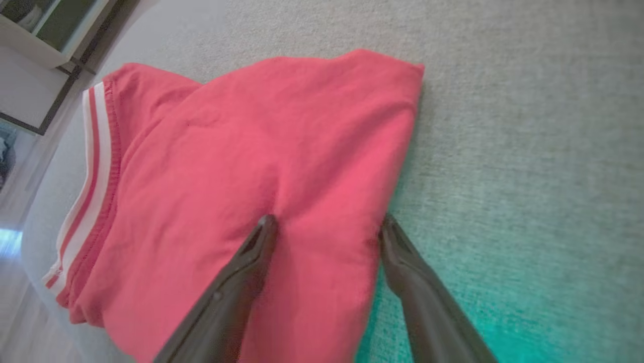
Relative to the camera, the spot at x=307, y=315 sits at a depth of 9.1 cm.
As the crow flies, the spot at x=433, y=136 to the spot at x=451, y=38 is 5.2 cm.
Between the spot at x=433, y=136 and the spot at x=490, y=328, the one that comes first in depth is the spot at x=490, y=328.
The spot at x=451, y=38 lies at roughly 11.3 cm from the camera.
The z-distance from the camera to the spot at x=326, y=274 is 9.3 cm.
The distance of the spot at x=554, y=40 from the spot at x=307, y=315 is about 14.4 cm.
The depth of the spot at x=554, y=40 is 9.3 cm.
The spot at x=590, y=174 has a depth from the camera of 7.7 cm.
